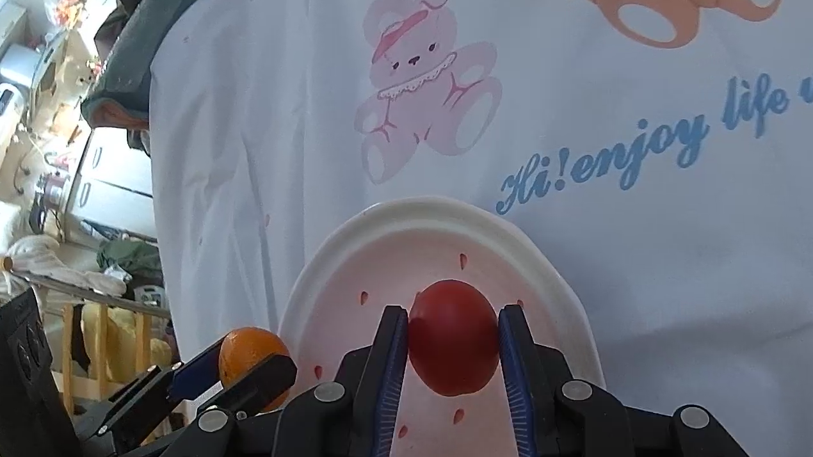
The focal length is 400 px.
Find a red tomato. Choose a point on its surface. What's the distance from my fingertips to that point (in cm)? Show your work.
Where the fingertips would meet: at (456, 326), depth ≈ 12.9 cm
Red tomato: at (452, 324), depth ≈ 11.5 cm
Ahead = object depth - fingertip depth = 11.5 - 12.9 = -1.4 cm
Right of the fingertips ≈ -0.1 cm
Down from the fingertips ≈ -0.5 cm
Distance = √(ahead² + right² + down²) = √((-1.4)² + (-0.1)² + (-0.5)²) = 1.5 cm
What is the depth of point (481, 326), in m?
0.116
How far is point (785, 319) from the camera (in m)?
0.092
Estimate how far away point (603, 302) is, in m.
0.137
